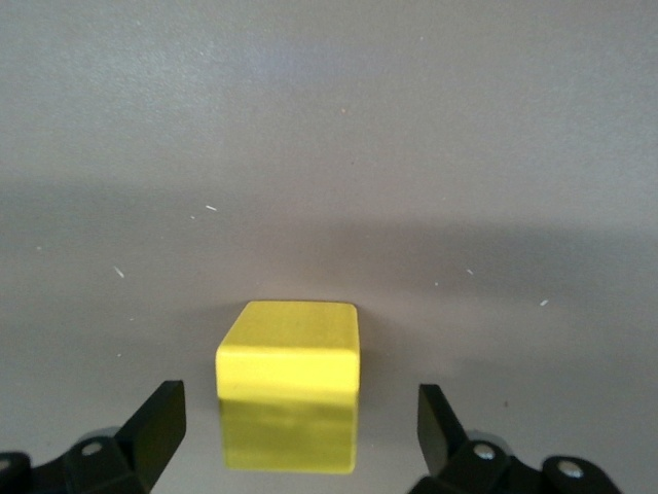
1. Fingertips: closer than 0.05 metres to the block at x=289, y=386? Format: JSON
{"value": true}
